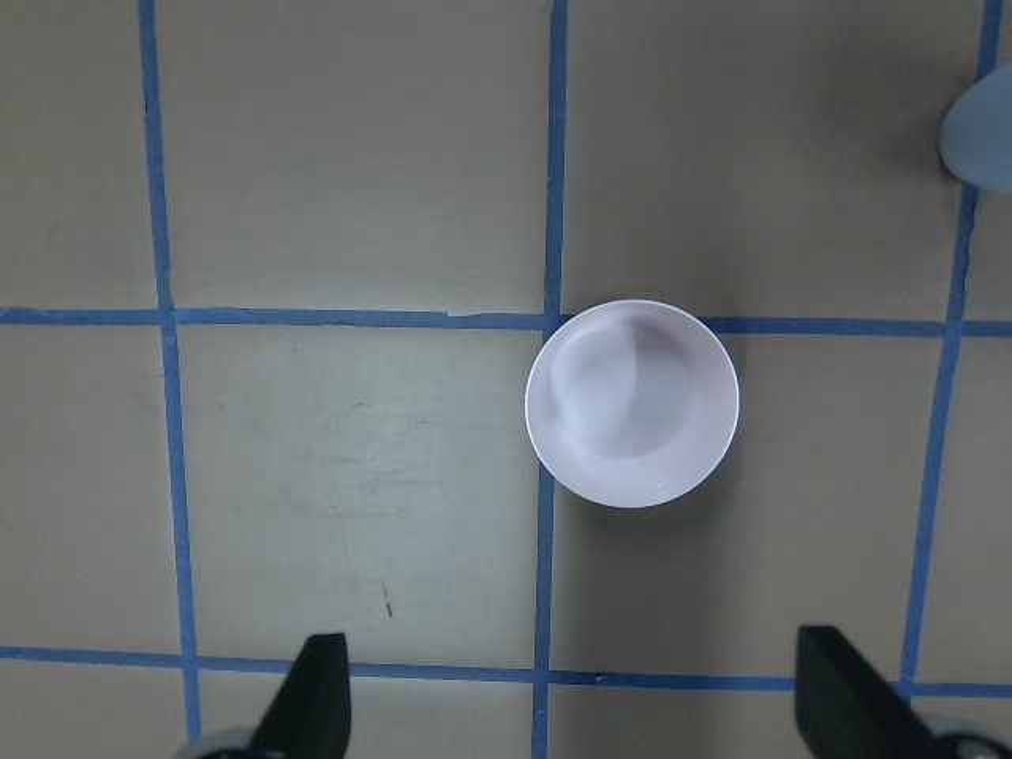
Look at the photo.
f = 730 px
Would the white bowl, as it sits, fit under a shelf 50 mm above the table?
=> yes
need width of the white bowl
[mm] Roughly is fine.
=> 120 mm
